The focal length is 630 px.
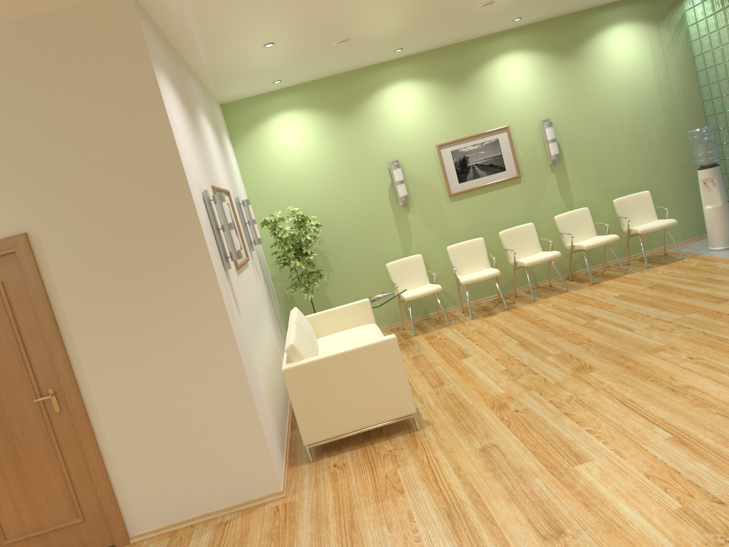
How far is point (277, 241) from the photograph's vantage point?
24.1ft

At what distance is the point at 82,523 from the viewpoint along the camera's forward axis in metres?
4.13

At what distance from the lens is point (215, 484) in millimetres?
4176

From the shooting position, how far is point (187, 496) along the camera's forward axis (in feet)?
13.7

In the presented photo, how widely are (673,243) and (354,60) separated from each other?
16.2ft

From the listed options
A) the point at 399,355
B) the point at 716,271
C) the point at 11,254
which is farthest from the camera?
the point at 716,271

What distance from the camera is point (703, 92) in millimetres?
8388

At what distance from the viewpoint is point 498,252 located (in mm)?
8410

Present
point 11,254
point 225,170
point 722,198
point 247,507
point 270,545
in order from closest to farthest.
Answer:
1. point 270,545
2. point 11,254
3. point 247,507
4. point 225,170
5. point 722,198

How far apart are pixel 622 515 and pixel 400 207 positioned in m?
5.64

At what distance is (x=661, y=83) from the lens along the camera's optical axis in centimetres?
839

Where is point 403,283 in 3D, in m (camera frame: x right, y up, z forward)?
(0.50, -0.13, 8.09)

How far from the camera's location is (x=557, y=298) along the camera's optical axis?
7.56 meters

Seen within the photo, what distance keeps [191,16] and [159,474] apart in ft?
10.5

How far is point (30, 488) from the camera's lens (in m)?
4.07

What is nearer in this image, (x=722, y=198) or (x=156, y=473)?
(x=156, y=473)

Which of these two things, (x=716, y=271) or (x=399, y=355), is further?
(x=716, y=271)

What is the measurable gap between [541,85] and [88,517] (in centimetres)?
709

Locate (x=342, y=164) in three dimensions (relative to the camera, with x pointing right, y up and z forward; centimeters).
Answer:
(-29, 139, 810)

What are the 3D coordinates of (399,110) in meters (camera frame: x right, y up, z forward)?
(0.44, 2.10, 8.10)

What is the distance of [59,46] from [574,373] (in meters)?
4.29

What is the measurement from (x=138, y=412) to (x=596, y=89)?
7.03m

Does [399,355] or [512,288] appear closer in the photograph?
[399,355]
